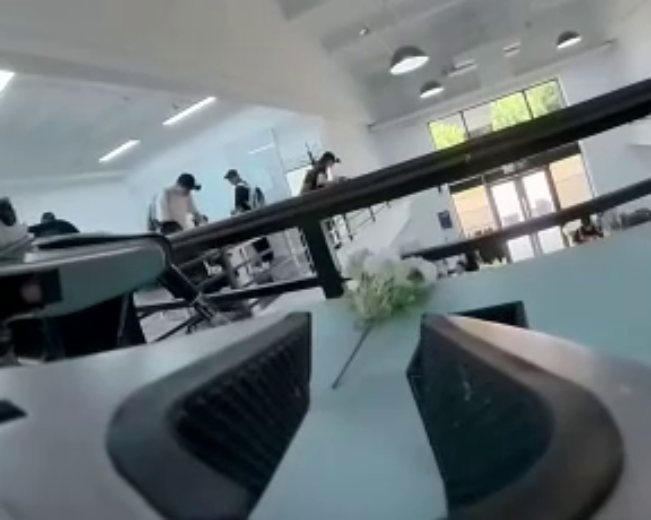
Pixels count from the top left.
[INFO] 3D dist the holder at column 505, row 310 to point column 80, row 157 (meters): 7.2
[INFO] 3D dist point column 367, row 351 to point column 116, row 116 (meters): 6.7
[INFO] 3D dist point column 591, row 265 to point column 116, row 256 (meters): 0.7
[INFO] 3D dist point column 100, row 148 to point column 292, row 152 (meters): 3.6
